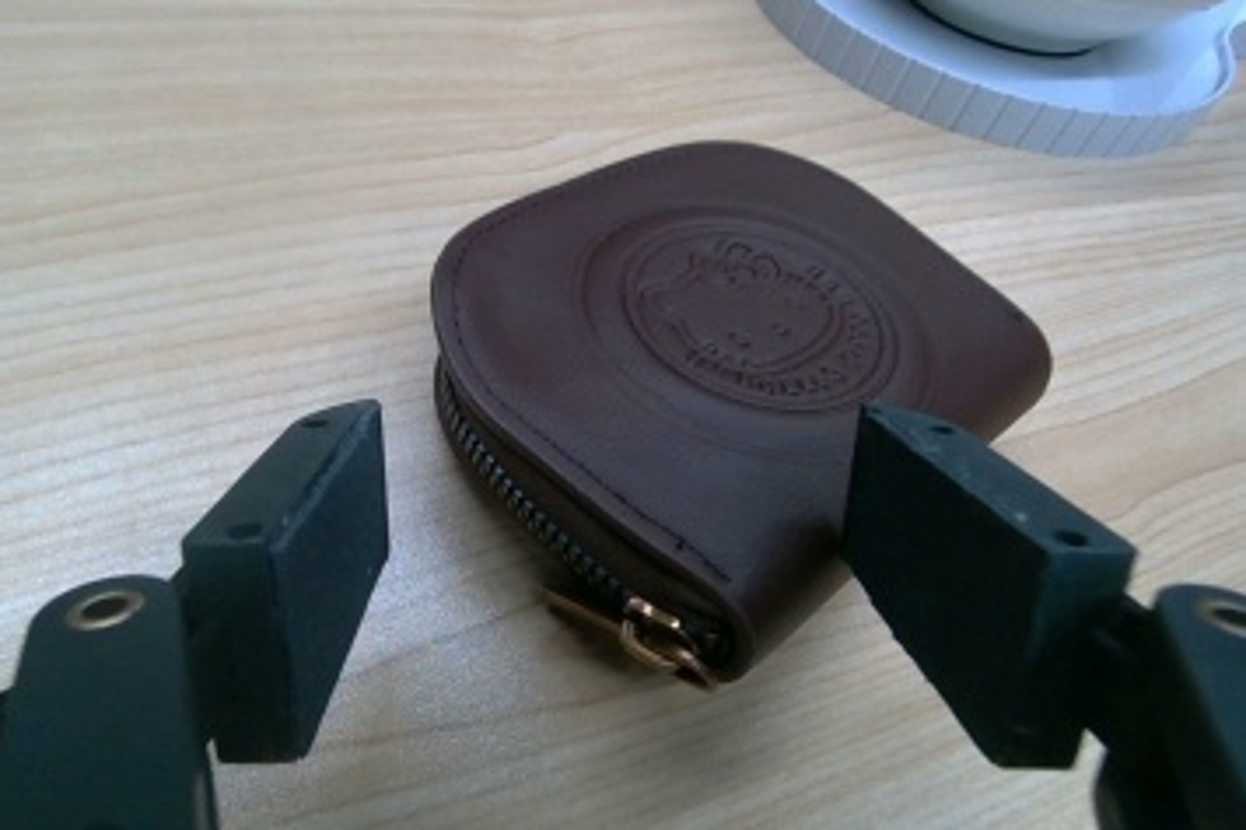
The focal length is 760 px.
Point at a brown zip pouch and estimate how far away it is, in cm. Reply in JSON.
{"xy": [691, 299], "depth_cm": 13.5}
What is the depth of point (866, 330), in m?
0.137
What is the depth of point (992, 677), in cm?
7.1
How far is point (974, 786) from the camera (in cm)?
12.0
